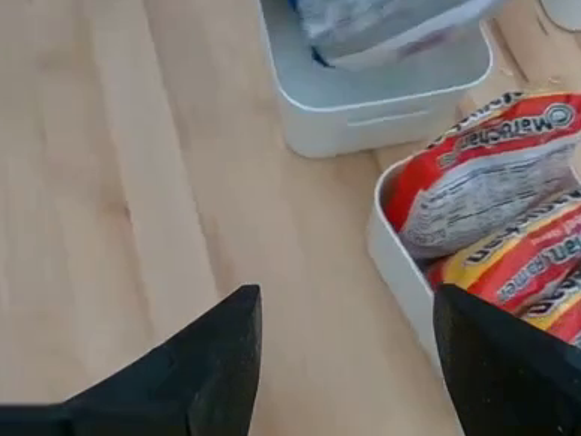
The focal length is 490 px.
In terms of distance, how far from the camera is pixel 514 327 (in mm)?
81

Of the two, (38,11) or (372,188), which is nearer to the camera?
(372,188)

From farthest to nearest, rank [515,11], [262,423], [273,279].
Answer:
[515,11]
[273,279]
[262,423]

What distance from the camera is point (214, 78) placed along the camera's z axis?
0.386 metres

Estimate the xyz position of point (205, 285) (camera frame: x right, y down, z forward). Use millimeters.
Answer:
(-57, 46, 331)

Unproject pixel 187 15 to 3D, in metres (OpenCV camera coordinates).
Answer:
(-0.085, -0.168, 0.406)

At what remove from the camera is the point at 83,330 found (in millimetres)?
319

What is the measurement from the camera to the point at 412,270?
0.257m

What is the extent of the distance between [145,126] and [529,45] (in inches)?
12.78

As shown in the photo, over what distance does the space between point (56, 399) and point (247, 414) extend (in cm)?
26.6

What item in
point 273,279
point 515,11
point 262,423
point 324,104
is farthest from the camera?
point 515,11

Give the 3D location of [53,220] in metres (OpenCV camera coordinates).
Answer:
(-0.166, 0.002, 0.344)

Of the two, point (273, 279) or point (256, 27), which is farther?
point (256, 27)

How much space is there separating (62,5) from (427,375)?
0.406m

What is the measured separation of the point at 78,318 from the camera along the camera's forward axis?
0.321 meters

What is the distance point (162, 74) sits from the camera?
1.268 ft

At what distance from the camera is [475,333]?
0.277 ft

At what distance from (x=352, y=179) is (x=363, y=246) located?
0.052 metres

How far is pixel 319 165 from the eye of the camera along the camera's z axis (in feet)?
1.192

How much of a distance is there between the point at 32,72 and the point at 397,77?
0.936 ft

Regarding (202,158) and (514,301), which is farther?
(202,158)

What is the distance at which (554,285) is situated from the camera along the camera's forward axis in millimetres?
235

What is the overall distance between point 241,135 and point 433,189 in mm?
167
